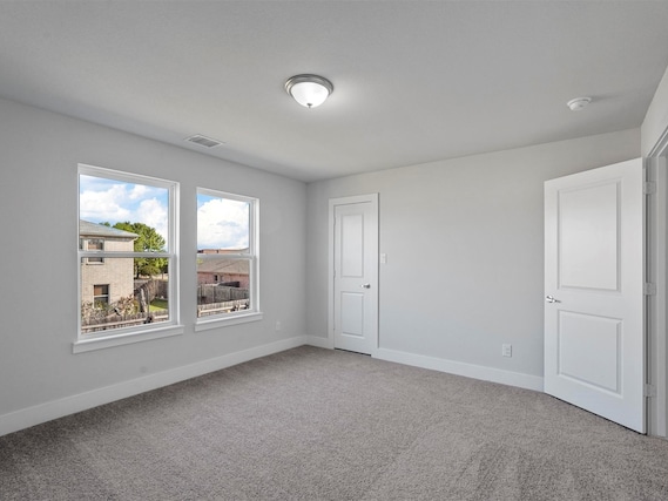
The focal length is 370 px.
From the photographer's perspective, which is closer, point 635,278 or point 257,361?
point 635,278

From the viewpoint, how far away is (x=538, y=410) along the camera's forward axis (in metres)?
3.06

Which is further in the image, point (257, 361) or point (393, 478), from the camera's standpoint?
point (257, 361)

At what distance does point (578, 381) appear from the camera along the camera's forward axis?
310cm

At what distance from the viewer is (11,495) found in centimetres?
202

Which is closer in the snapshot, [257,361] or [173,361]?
[173,361]

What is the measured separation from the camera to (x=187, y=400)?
3323 mm

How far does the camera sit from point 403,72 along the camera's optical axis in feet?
7.32

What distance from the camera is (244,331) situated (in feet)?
15.0

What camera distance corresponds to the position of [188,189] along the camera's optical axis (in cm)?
397

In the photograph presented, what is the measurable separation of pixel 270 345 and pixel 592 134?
14.0 ft

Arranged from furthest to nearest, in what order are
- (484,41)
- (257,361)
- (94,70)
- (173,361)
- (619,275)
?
(257,361)
(173,361)
(619,275)
(94,70)
(484,41)

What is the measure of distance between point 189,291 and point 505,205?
349 cm

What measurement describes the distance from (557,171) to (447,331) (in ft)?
6.58

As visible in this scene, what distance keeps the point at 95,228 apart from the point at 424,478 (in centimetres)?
327

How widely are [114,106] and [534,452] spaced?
3.88 meters

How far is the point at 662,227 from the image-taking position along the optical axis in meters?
2.58

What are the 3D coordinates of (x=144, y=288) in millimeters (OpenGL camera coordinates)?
(-1884, -375, -3704)

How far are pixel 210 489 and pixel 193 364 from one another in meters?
2.10

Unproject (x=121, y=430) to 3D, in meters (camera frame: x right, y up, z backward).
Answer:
(-1.58, -1.33, -2.76)

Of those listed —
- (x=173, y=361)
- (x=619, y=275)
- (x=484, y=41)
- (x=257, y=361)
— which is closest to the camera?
(x=484, y=41)

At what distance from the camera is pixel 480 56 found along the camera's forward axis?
2.05m

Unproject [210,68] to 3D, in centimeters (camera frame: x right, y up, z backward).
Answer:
(-75, 110, -224)
